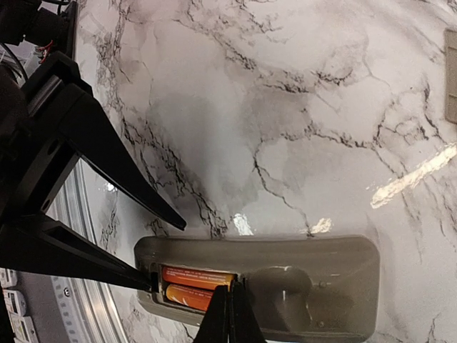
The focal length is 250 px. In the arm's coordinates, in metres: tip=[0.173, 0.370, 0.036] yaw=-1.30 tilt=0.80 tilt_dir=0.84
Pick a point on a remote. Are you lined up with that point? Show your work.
Remote: pixel (321, 271)
Going straight down, the gripper lands at: (228, 292)
Error right in the image ≈ 0.037 m
Error up in the image ≈ 0.009 m
Image right, in the arm's axes = (cos(yaw), sin(yaw)) = (cos(-1.30), sin(-1.30)) = (0.267, -0.964)
Image up, in the arm's axes = (-sin(yaw), cos(yaw)) = (0.964, 0.267)
Move = error right · image right + error up · image up = 0.037 · (0.267, -0.964) + 0.009 · (0.964, 0.267) = (0.019, -0.033) m
Target = tip + move = (0.173, 0.370) + (0.019, -0.033) = (0.192, 0.337) m
Length of the move = √(0.019² + (-0.033)²) = 0.038 m
Lined up (within 0.02 m)? 0.038 ≥ 0.02, so no
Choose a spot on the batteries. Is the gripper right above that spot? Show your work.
Batteries: pixel (196, 277)
Going straight down, the gripper lands at: (228, 292)
Error right in the image ≈ -0.020 m
Error up in the image ≈ 0.003 m
Image right, in the arm's axes = (cos(yaw), sin(yaw)) = (cos(-1.30), sin(-1.30)) = (0.267, -0.964)
Image up, in the arm's axes = (-sin(yaw), cos(yaw)) = (0.964, 0.267)
Move = error right · image right + error up · image up = -0.020 · (0.267, -0.964) + 0.003 · (0.964, 0.267) = (-0.002, 0.020) m
Target = tip + move = (0.173, 0.370) + (-0.002, 0.020) = (0.171, 0.390) m
Length of the move = √((-0.002)² + 0.020²) = 0.02010 m
Lined up (within 0.02 m)? 0.02010 ≥ 0.02, so no
